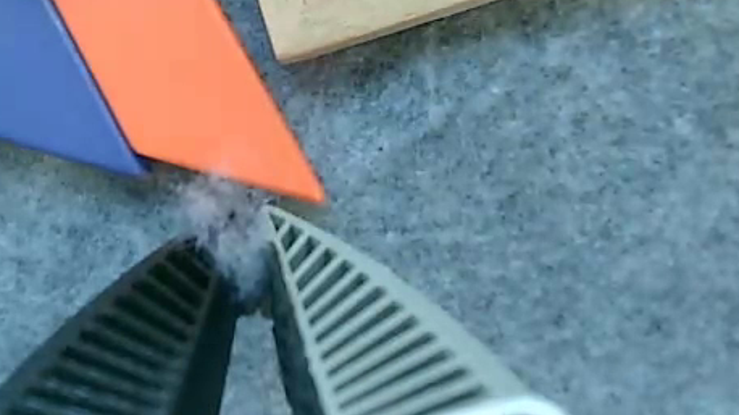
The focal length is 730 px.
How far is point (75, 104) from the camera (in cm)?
12.7
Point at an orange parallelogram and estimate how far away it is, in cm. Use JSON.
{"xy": [189, 99], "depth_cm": 12.6}
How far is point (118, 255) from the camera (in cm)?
13.6
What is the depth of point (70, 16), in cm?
12.9
